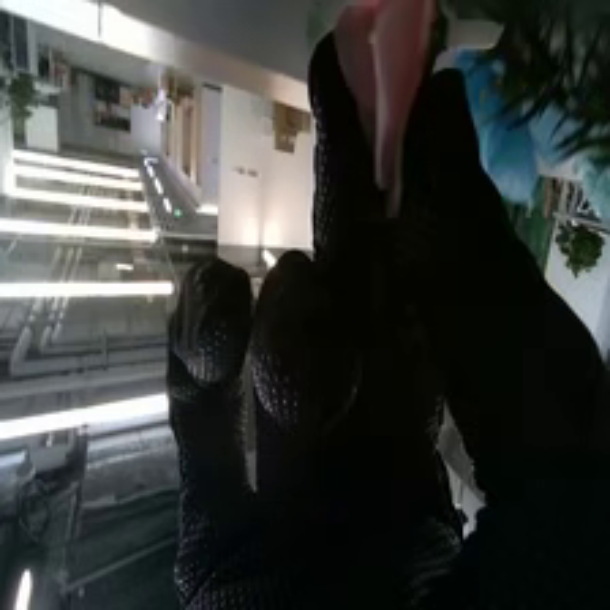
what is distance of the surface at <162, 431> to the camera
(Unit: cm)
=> 287 centimeters
